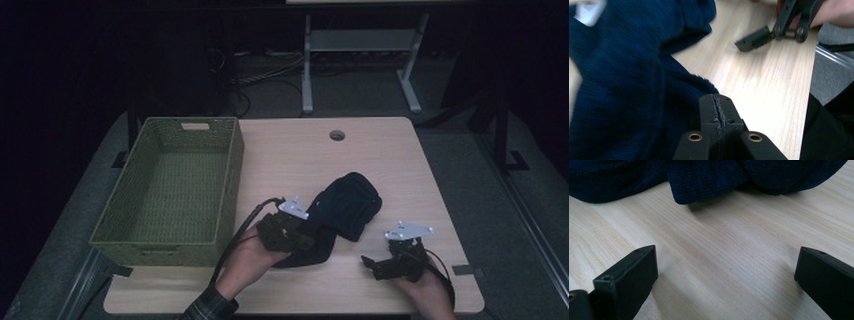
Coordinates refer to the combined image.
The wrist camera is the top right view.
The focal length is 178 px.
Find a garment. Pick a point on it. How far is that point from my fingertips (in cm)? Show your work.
Where the fingertips would meet: pixel (713, 109), depth ≈ 11.4 cm
Garment: pixel (626, 94), depth ≈ 16.3 cm
Forward = object depth - fingertip depth = 16.3 - 11.4 = 4.9 cm
Right of the fingertips ≈ -7.5 cm
Down from the fingertips ≈ -1.1 cm
Distance = √(forward² + right² + down²) = √(4.9² + (-7.5)² + (-1.1)²) = 9.0 cm
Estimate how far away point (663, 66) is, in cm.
19.1
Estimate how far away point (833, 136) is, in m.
0.305
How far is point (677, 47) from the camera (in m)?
0.211
